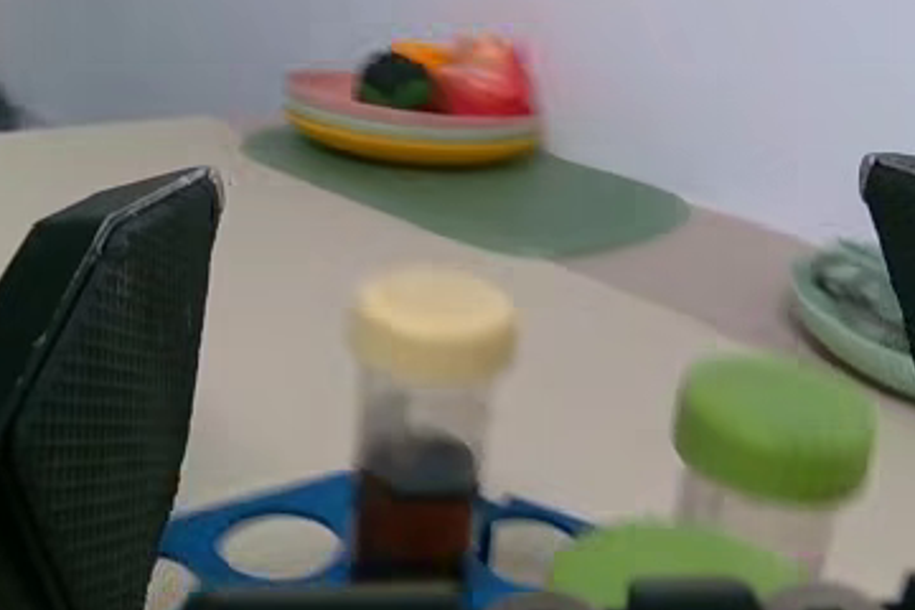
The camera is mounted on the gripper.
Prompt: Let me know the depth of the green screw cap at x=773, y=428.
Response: 6.5 in

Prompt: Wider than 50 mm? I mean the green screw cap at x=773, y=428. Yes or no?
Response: no

